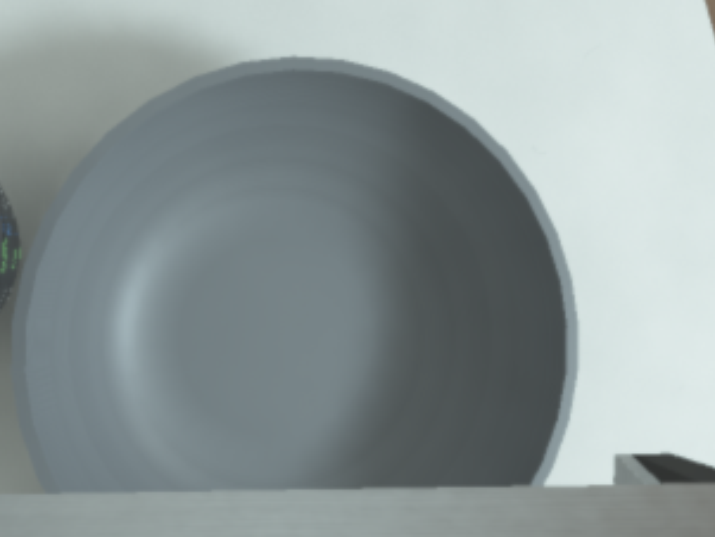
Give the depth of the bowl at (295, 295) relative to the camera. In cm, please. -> Close to 27.4 centimetres.
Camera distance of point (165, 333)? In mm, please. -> That's 264 millimetres.
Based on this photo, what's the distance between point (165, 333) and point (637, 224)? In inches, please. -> I'd say 5.4 inches.
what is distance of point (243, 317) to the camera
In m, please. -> 0.270 metres from the camera.
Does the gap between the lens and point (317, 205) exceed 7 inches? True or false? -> True
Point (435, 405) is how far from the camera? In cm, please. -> It's about 28.0 centimetres away.
